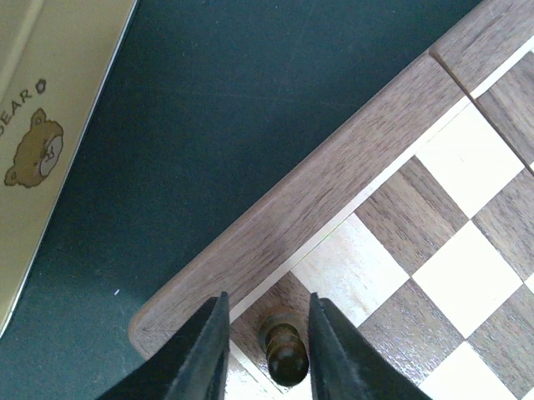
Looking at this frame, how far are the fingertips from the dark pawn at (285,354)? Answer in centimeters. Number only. 1.3
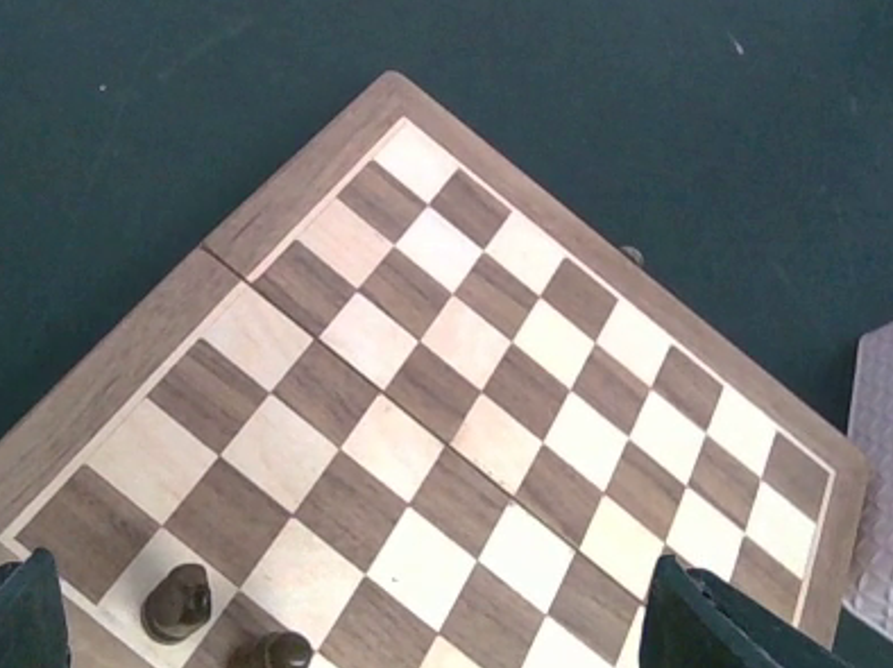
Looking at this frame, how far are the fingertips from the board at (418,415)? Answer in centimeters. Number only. 22.9
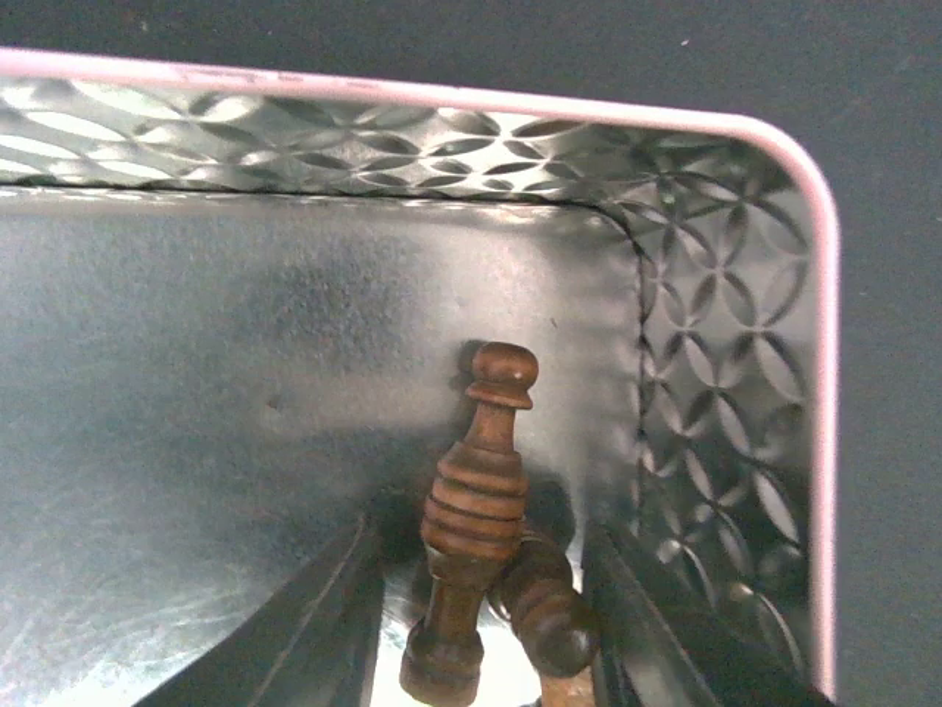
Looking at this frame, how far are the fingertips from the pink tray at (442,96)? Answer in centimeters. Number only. 7.1
